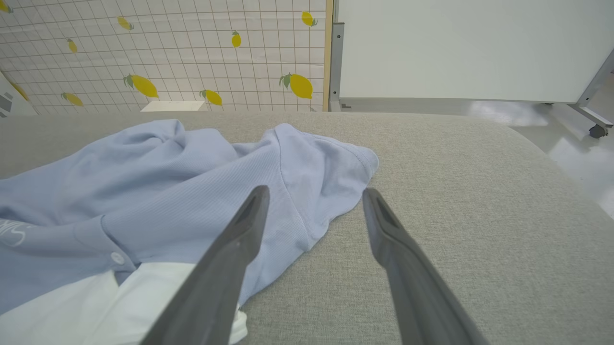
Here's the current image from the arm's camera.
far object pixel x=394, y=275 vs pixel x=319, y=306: Pixel x=319, y=306
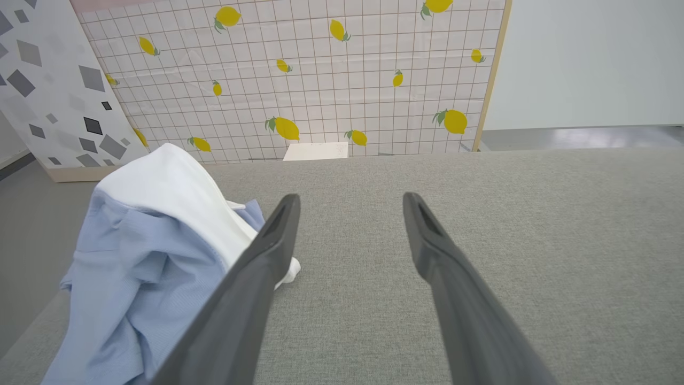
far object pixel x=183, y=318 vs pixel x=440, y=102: Pixel x=440, y=102
